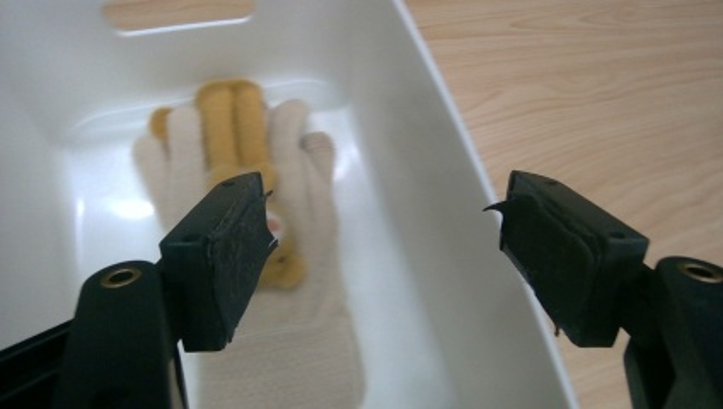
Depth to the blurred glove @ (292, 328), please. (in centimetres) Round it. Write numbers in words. nineteen centimetres
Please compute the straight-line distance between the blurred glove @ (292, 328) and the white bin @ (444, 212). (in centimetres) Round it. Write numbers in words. ten centimetres
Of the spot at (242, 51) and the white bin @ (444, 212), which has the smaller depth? the white bin @ (444, 212)
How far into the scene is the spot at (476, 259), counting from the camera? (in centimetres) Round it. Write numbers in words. seventeen centimetres
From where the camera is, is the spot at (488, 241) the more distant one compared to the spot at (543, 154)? no
